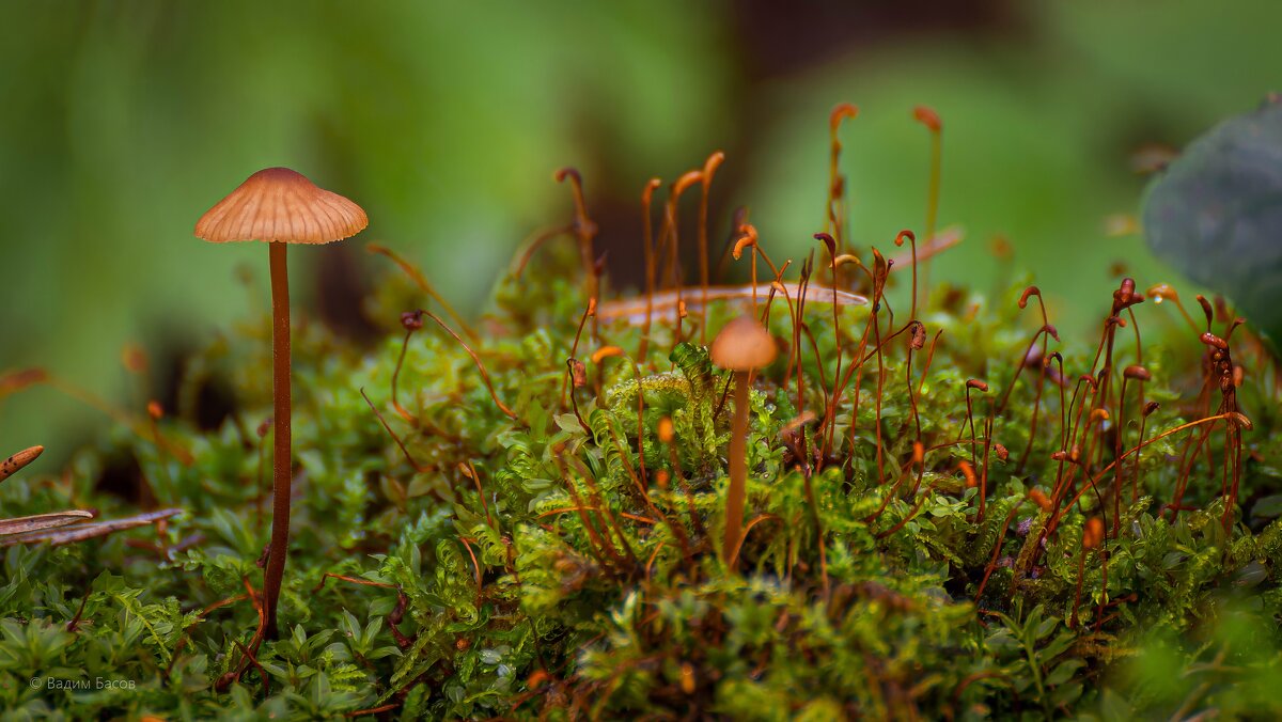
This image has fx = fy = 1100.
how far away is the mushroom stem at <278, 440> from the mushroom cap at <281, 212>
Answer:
2.2 cm
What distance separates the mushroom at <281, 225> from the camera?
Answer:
Looks like 9.2 cm.
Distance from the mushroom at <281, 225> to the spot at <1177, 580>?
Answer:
Looks like 8.5 cm.
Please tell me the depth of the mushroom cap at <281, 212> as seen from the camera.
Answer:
It's roughly 9.3 cm from the lens.
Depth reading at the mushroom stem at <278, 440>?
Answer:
It's about 10.2 cm away.
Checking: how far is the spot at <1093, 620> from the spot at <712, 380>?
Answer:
~4.1 cm
